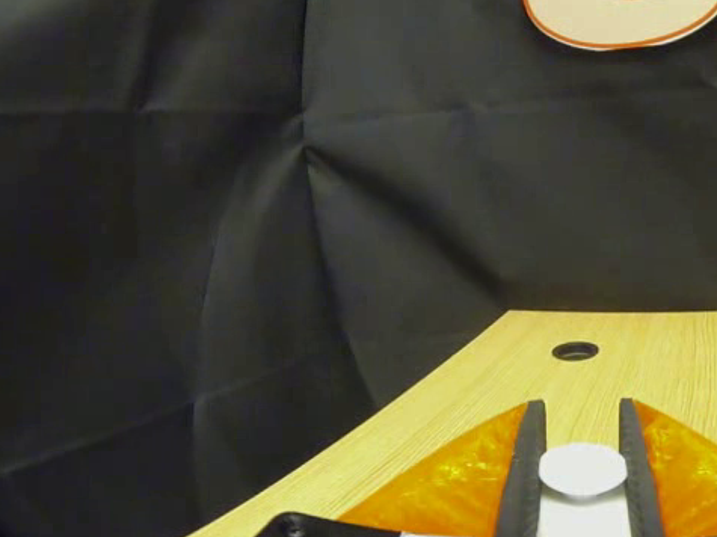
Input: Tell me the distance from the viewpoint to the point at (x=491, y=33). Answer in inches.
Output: Around 22.4 in.
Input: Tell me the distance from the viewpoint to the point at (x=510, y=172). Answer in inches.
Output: Around 24.6 in.
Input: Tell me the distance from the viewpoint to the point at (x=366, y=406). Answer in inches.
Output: Around 32.4 in.
